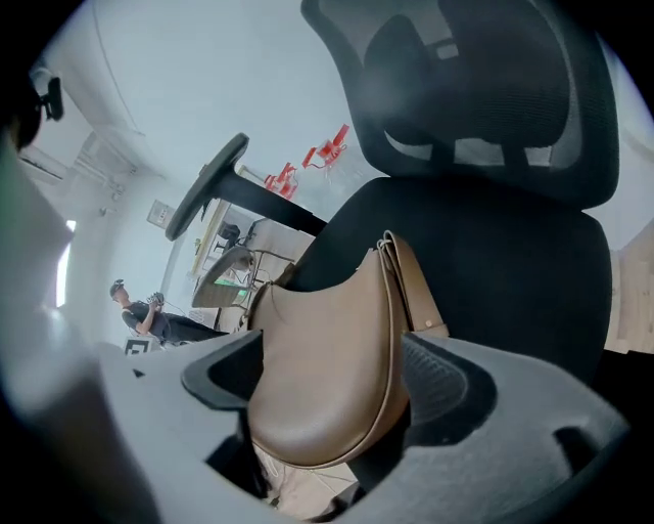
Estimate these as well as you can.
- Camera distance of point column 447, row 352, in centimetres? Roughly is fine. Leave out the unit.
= 5
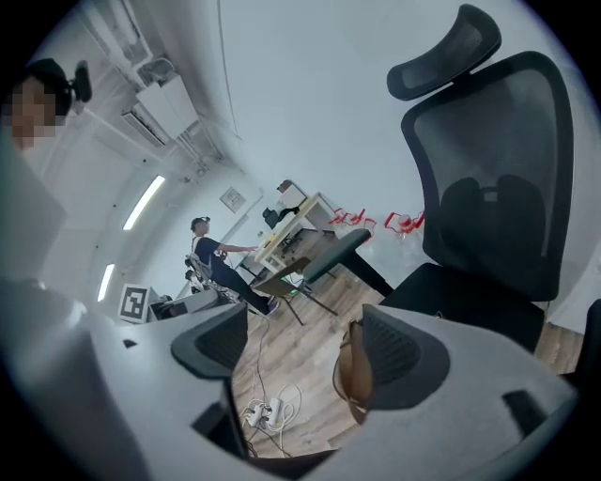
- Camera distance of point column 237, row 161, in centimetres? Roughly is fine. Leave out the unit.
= 285
